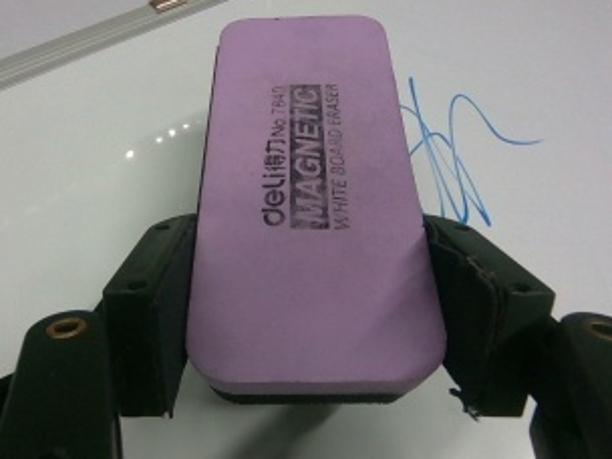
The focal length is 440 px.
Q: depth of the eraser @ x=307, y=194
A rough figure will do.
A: ~95 millimetres
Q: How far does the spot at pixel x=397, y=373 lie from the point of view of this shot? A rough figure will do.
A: ~81 millimetres
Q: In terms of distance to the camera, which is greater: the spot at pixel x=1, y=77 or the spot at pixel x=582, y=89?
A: The spot at pixel x=582, y=89
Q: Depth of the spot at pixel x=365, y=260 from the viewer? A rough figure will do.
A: ~89 millimetres
